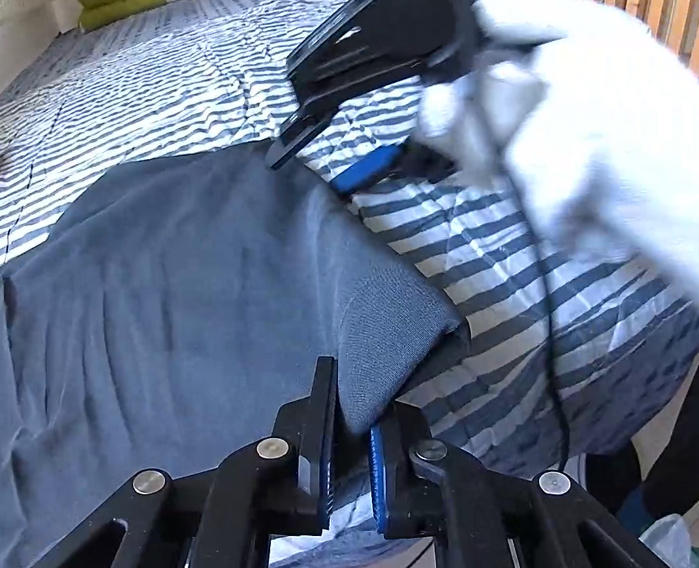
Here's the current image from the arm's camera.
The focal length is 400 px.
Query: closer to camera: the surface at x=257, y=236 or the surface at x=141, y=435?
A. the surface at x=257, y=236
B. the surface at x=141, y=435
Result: B.
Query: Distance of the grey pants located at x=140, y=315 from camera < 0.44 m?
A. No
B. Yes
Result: B.
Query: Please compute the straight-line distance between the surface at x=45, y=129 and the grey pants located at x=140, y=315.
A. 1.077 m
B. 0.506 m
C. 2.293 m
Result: B.
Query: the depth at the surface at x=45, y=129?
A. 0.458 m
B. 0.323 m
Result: A.
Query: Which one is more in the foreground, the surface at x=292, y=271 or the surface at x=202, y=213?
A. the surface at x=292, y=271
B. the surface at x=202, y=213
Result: A.
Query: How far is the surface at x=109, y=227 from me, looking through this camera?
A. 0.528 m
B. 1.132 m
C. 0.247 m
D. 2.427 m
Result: C.
